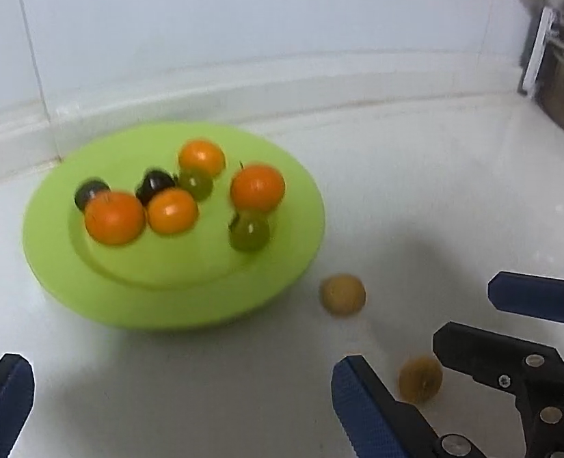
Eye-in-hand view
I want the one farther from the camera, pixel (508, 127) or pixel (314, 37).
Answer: pixel (508, 127)
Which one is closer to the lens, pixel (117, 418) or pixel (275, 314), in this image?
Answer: pixel (117, 418)
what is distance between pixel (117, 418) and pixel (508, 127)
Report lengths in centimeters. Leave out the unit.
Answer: 57.0
